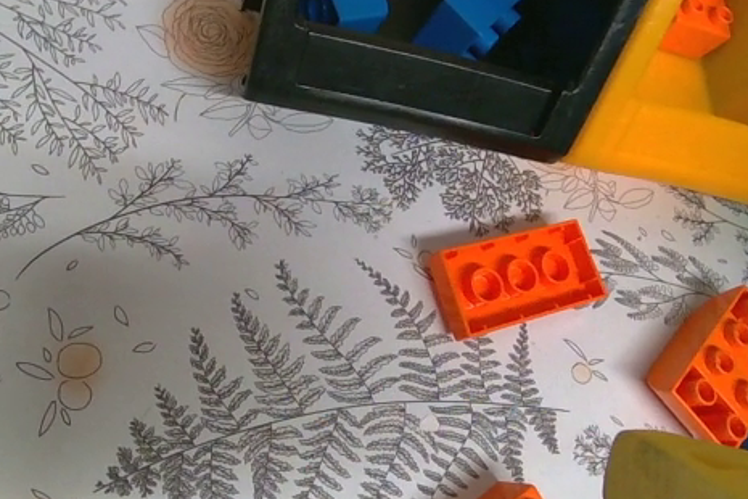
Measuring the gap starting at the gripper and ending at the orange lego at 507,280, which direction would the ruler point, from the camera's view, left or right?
Right
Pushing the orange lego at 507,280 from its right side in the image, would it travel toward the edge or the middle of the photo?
The middle
